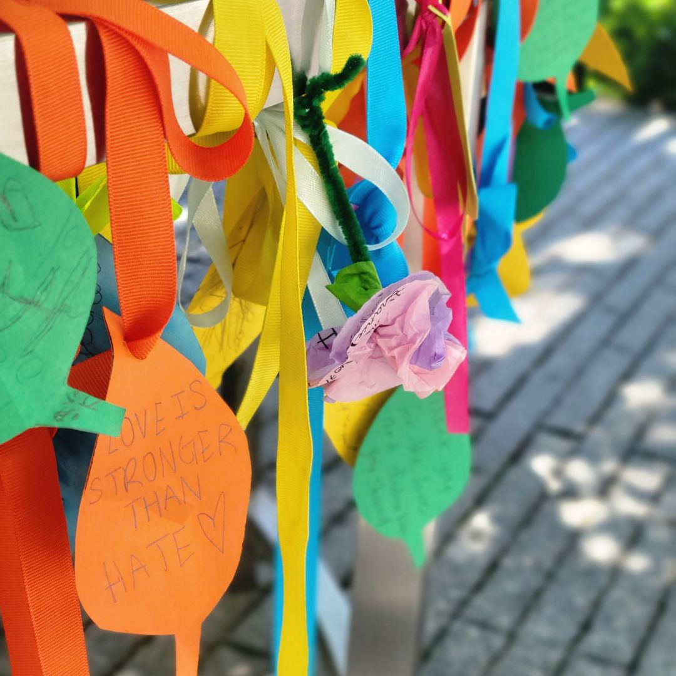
lens-to-looped ribbon at [313, 179] distance ... 762 mm
the paper leaf cutout at [161, 499] z-depth ... 689 mm
the green pipe cleaner stem at [323, 147] distance from lens ... 753 mm
camera depth of point [153, 338] ... 668 mm
depth to point [225, 246] ... 824 mm
point [96, 177] distance from viewpoint ... 707 mm
point [29, 515] depth ... 667 mm
